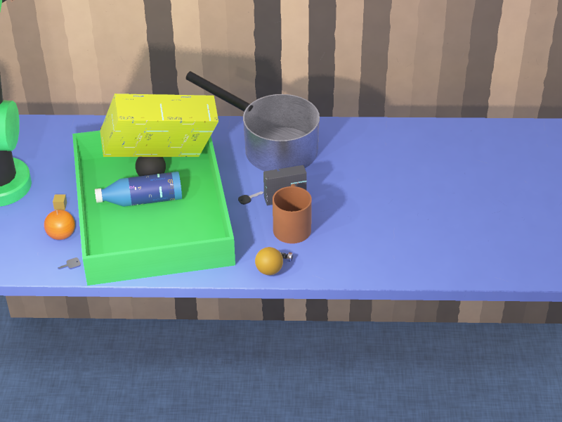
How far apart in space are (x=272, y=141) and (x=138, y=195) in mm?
311

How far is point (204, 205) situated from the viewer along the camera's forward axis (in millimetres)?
2462

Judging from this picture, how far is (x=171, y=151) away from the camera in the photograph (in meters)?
2.474

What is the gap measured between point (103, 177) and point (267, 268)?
1.591ft

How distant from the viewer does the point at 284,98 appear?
2604 millimetres

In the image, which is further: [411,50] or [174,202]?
[411,50]

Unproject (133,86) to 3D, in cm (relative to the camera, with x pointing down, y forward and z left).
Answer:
(-31.4, 290.2, 37.3)

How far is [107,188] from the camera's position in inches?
95.83

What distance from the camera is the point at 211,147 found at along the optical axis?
8.178ft

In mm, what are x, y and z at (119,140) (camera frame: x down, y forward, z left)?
(-147, 2386, 338)

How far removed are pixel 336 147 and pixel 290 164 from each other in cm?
14.1

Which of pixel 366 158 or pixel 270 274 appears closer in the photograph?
pixel 270 274

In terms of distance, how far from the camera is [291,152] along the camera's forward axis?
250.2cm

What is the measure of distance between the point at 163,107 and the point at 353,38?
637mm

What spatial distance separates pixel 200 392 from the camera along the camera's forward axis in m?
3.282

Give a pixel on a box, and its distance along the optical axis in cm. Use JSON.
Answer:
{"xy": [158, 125], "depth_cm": 235.8}

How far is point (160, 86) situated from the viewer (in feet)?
9.511

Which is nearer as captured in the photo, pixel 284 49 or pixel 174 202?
pixel 174 202

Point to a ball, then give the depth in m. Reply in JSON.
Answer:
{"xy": [269, 261], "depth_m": 2.270}
